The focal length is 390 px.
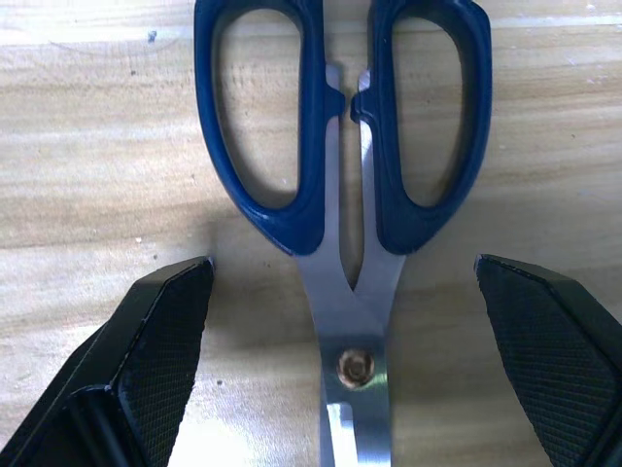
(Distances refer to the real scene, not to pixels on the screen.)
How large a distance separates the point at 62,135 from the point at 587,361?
135 millimetres

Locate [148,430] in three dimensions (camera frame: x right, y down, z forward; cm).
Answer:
(-2.8, 3.4, 6.6)

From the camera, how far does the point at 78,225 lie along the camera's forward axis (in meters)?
0.106

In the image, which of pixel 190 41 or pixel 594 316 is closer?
pixel 594 316

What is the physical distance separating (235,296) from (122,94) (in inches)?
2.65

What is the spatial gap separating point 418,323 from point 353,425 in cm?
3.3

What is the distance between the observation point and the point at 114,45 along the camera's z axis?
0.112 metres

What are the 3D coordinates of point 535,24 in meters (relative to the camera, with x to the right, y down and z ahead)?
(0.074, -0.069, 0.124)

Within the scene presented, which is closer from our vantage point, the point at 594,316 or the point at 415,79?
the point at 594,316

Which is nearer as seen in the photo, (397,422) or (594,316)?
(594,316)

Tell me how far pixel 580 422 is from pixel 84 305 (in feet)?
0.381

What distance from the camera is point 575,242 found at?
11.8 cm

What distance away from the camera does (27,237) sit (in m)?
0.105

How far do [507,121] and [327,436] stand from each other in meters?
0.109

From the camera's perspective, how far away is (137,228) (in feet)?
0.351

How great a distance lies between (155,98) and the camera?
111 mm

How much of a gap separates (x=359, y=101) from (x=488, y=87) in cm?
3.9

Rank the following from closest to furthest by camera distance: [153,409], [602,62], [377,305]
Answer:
[153,409] < [377,305] < [602,62]

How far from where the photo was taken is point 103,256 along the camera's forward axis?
0.106 metres

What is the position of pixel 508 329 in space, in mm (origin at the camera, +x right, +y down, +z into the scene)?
(46, 22, 87)

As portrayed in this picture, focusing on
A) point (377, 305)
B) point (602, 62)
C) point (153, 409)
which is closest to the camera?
point (153, 409)

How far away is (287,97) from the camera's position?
4.50 inches

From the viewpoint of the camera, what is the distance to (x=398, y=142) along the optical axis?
4.54 inches
